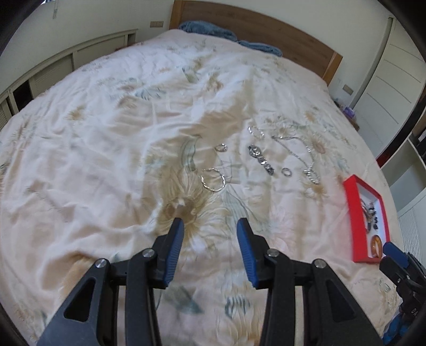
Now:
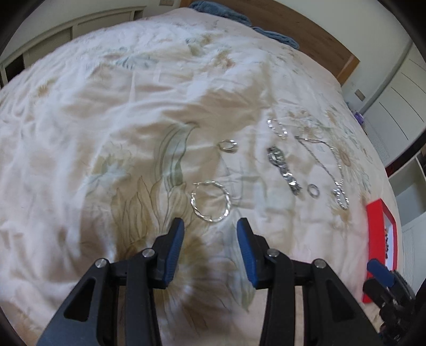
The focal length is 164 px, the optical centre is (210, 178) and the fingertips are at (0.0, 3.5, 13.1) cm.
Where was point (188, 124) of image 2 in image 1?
[194, 136]
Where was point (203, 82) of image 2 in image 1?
[200, 106]
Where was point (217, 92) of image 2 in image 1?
[210, 113]
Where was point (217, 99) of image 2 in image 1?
[211, 118]
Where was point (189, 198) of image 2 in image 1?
[200, 178]
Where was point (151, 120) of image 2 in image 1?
[173, 135]
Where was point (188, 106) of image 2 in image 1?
[193, 125]
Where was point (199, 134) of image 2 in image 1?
[202, 141]
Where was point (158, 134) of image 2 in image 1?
[178, 143]
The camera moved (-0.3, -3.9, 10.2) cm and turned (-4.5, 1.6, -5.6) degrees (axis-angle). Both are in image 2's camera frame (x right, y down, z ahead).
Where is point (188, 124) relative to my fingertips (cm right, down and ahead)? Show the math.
Match in image 1: (194, 136)
Lens distortion: small
Corrected for the turn = (194, 136) rotated by (4.5, -1.6, 5.6) degrees = (194, 120)
Disparity in x = 194 - 188 = 6 px, too small to triangulate
Depth by eye ≈ 15.6 cm
Right of the camera ≈ -2.2 cm
Down from the camera ≈ -5.4 cm
From the fingertips = (right, down, depth) - fingertips = (-2.2, -5.4, 15.6) - (0.0, 3.5, 13.1) = (-2.2, -8.9, 2.5) cm
Would closing now pinch that exact spot? no
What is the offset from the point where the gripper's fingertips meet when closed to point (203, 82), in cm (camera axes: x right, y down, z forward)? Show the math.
Match in image 1: (200, 106)
Lens distortion: too large to triangulate
Depth by eye ≈ 20.9 cm
Right of the camera ≈ -1.1 cm
Down from the camera ≈ -14.1 cm
From the fingertips = (right, down, depth) - fingertips = (-1.1, -14.1, 20.9) - (0.0, 3.5, 13.1) = (-1.1, -17.6, 7.8) cm
Would closing now pinch that exact spot? no
